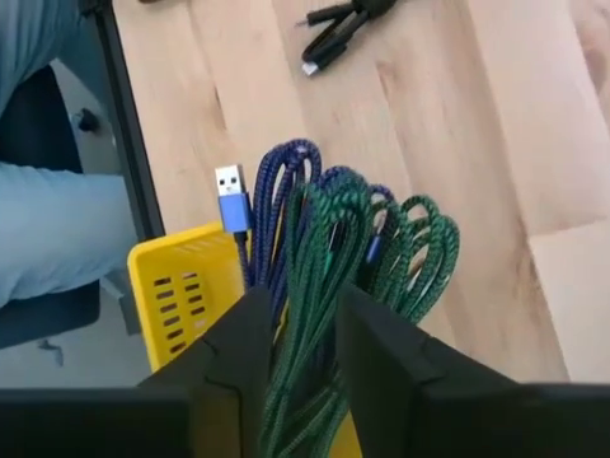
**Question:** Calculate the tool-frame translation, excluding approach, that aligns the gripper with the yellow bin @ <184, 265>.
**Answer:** The gripper should go 5.6 cm to the left and 4.3 cm down.

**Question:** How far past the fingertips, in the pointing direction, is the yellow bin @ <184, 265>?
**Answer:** Approximately 11.5 cm.

